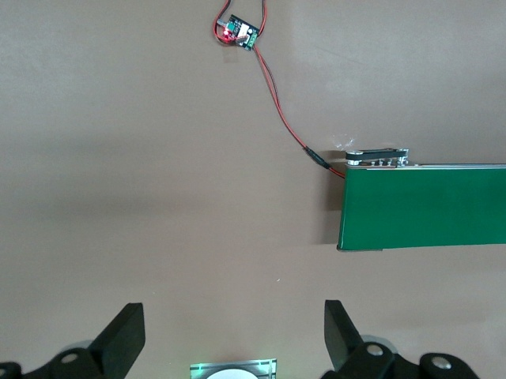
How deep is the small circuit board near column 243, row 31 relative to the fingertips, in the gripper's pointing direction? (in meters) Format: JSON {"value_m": 0.336}
